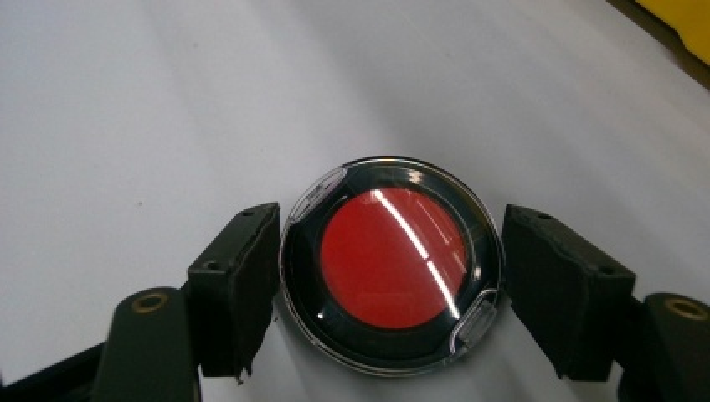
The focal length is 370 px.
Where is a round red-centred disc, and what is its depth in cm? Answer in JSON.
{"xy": [392, 250], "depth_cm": 8.6}
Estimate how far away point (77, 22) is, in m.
0.16
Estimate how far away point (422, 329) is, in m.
0.08
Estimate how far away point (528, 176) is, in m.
0.12
